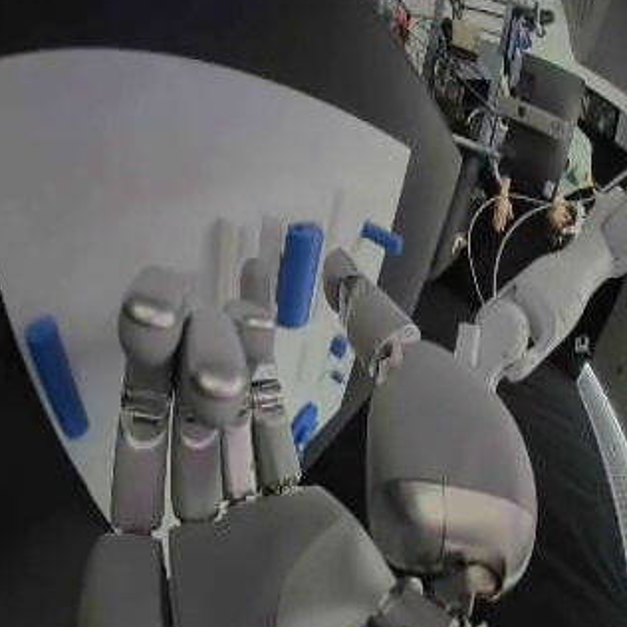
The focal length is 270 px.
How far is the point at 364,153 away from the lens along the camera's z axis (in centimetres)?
23.0

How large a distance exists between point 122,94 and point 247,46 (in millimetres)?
66

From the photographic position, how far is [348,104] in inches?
7.44

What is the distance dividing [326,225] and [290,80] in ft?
0.333

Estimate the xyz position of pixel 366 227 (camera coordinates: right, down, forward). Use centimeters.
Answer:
(5.5, -7.2, 26.9)

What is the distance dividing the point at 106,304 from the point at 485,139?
1435 mm

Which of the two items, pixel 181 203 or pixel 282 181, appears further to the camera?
pixel 282 181

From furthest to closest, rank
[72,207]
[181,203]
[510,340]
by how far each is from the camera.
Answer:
[510,340]
[181,203]
[72,207]

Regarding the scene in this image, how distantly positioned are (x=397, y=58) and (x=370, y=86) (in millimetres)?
60

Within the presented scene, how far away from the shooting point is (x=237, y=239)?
15.4 cm

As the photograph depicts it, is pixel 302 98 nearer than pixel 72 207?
No

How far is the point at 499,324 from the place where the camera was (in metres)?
0.343

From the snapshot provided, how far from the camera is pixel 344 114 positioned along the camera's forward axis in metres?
0.188

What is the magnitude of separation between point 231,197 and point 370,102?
155 millimetres

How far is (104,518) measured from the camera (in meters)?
0.132

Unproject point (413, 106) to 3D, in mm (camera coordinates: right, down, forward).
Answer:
(123, -205, 280)

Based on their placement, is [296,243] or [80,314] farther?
[296,243]

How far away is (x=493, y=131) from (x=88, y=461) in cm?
157.5

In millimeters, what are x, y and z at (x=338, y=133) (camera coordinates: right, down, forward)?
(20, -112, 191)

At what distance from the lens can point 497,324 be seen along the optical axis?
345mm

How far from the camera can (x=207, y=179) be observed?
124mm

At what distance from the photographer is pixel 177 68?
0.089m

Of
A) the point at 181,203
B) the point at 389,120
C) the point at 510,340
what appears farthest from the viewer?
the point at 510,340
